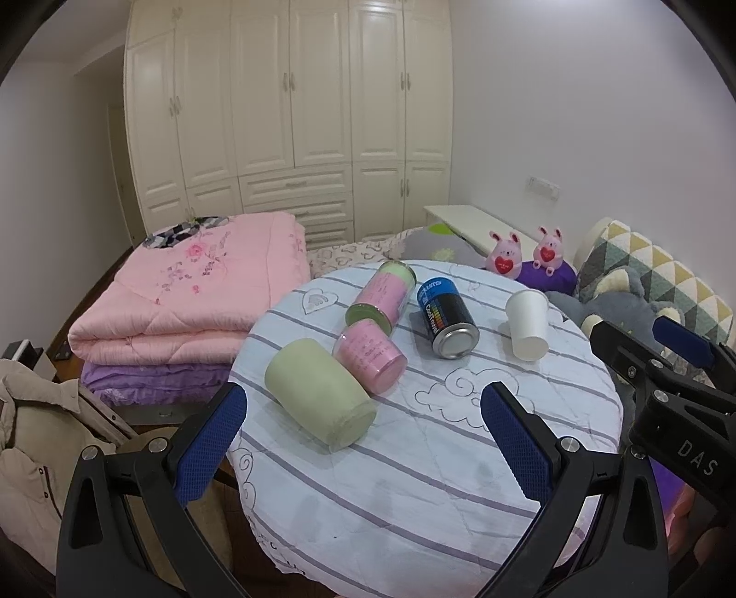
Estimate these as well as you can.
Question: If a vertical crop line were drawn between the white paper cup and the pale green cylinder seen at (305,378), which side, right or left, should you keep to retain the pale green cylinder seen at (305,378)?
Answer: left

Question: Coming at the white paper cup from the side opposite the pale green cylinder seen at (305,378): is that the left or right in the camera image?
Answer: right

